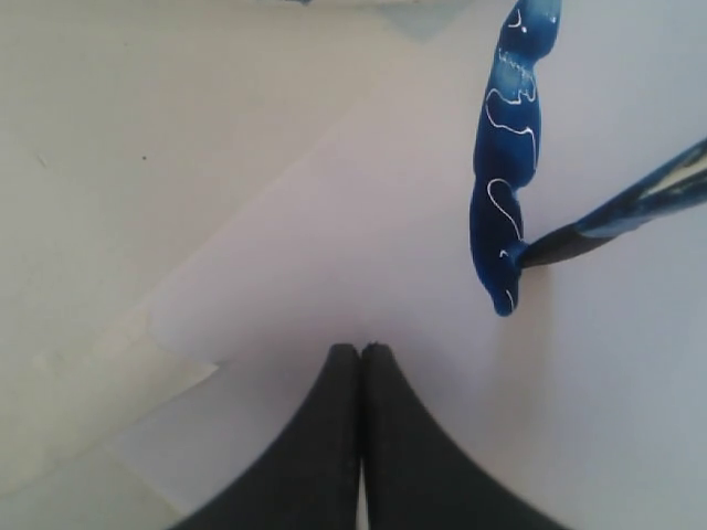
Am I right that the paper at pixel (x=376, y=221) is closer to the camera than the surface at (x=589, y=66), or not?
Yep.
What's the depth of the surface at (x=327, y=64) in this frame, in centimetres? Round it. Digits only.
16
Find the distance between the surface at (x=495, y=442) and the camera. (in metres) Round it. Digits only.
0.14
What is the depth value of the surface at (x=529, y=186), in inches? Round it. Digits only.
7
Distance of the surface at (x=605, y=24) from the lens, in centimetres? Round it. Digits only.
20
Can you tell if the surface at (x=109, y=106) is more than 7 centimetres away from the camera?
Yep.
